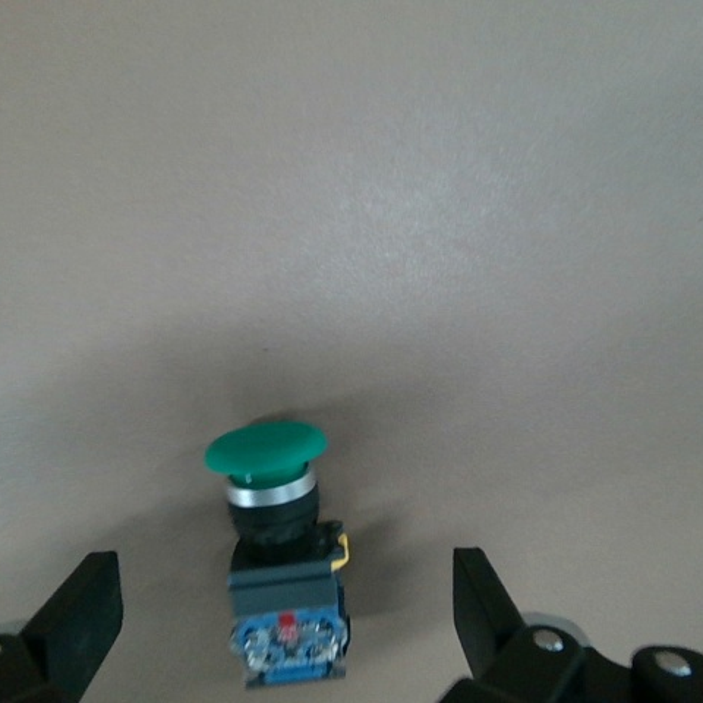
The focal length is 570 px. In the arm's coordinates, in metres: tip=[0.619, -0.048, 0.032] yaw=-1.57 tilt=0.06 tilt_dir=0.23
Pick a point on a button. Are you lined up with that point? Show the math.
Button: pixel (280, 585)
Where the gripper would land: (291, 529)
Error right in the picture ≈ -0.004 m
Error up in the picture ≈ -0.017 m
Picture right, in the arm's axes = (cos(yaw), sin(yaw)) = (cos(-1.57), sin(-1.57)) = (0.001, -1.000)
Picture up, in the arm's axes = (-sin(yaw), cos(yaw)) = (1.000, 0.001)
Move = error right × picture right + error up × picture up = -0.004 × (0.001, -1.000) + (-0.017) × (1.000, 0.001) = (-0.017, 0.004) m
Goal = tip + move = (0.619, -0.048) + (-0.017, 0.004) = (0.602, -0.044) m
Length of the move = √((-0.017)² + 0.004²) = 0.017 m
Lined up (within 0.02 m)? 0.017 < 0.02, so yes
